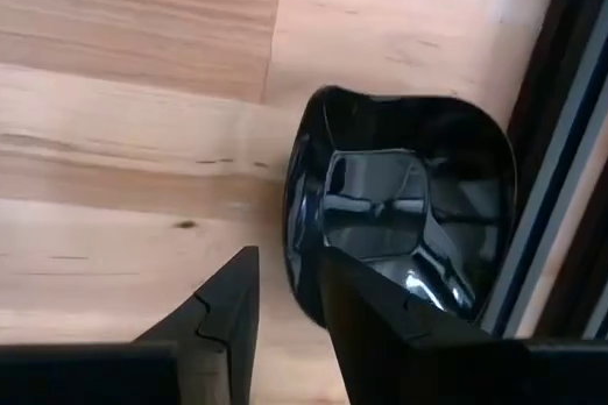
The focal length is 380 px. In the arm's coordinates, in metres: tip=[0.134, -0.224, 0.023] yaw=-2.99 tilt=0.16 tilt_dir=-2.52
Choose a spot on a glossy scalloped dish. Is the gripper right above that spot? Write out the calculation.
Glossy scalloped dish: pixel (400, 213)
Going straight down, the gripper lands at: (284, 239)
Error right in the picture ≈ 0.043 m
Error up in the picture ≈ 0.006 m
Picture right, in the arm's axes = (cos(yaw), sin(yaw)) = (cos(-2.99), sin(-2.99)) = (-0.989, -0.151)
Picture up, in the arm's axes = (-sin(yaw), cos(yaw)) = (0.151, -0.989)
Move = error right × picture right + error up × picture up = 0.043 × (-0.989, -0.151) + 0.006 × (0.151, -0.989) = (-0.042, -0.012) m
Target = tip + move = (0.134, -0.224) + (-0.042, -0.012) = (0.092, -0.236) m
Length of the move = √((-0.042)² + (-0.012)²) = 0.044 m
Lined up (within 0.02 m)? 0.044 ≥ 0.02, so no
